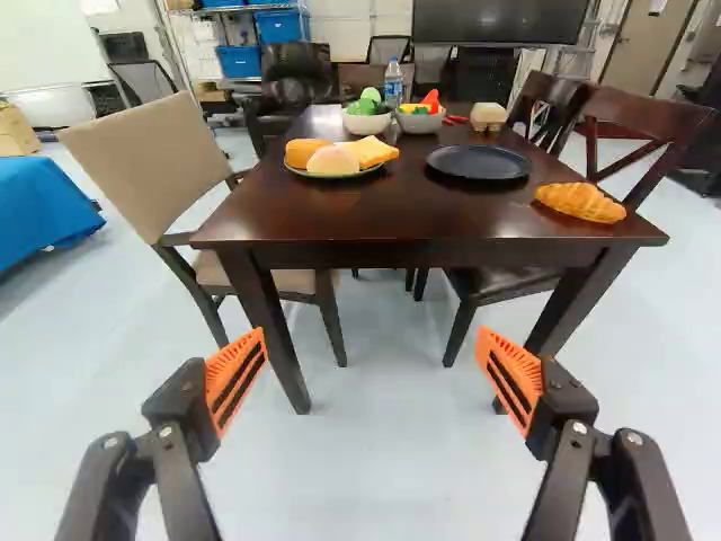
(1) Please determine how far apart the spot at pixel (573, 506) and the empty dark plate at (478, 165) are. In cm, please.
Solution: 72.6cm
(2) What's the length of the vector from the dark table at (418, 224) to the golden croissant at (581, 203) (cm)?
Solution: 28.4cm
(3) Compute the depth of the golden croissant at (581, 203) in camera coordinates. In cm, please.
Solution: 45.7cm
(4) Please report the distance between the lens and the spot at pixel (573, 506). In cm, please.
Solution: 8.0cm
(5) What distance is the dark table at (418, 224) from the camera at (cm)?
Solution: 46.4cm
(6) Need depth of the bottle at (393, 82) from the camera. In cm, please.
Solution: 89.6cm
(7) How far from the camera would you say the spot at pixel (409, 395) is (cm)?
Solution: 94.9cm
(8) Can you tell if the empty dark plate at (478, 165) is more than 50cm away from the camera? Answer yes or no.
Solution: Yes
